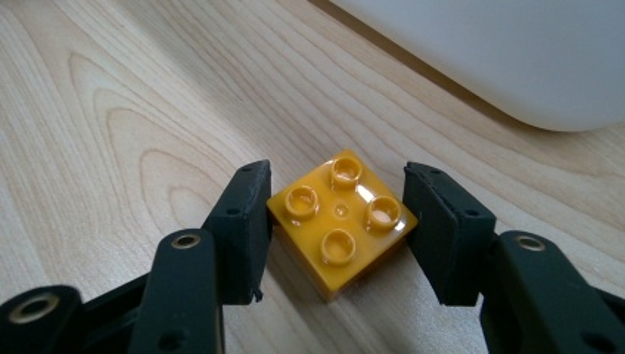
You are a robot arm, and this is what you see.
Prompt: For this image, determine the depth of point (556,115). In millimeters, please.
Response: Somewhere near 111 millimeters.

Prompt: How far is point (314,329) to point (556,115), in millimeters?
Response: About 109 millimeters.

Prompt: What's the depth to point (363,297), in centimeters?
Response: It's roughly 10.0 centimeters from the lens.

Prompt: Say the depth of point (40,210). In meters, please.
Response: It's roughly 0.115 meters from the lens.

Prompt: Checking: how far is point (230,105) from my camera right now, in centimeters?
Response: I'd estimate 13.8 centimeters.

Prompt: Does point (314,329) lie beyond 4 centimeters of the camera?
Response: yes

